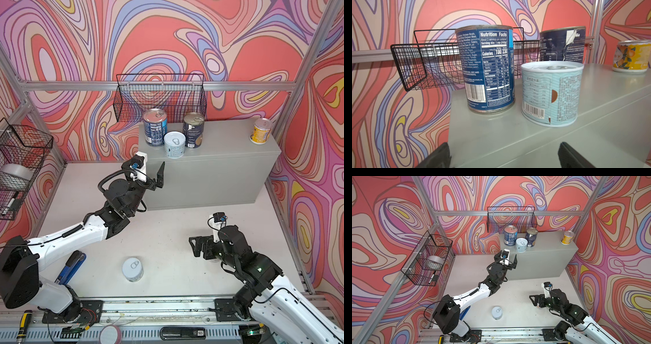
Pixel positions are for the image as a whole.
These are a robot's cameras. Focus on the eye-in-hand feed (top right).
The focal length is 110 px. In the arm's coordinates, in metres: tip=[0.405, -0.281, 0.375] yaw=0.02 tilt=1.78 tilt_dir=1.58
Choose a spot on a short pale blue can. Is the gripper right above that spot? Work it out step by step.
Short pale blue can: pixel (551, 94)
Spot straight below the gripper: (504, 162)
Error right in the picture ≈ 0.055 m
Error up in the picture ≈ 0.039 m
Picture right, in the arm's axes = (cos(yaw), sin(yaw)) = (cos(0.02), sin(0.02)) = (1.000, 0.020)
Picture up, in the arm's axes = (-sin(yaw), cos(yaw)) = (-0.020, 1.000)
Move = error right · picture right + error up · picture up = 0.055 · (1.000, 0.020) + 0.039 · (-0.020, 1.000) = (0.054, 0.040) m
Target = tip + move = (0.405, -0.281) + (0.054, 0.040) = (0.459, -0.241) m
Length of the move = √(0.054² + 0.040²) = 0.067 m
Lined up (within 0.02 m)? 0.067 ≥ 0.02, so no
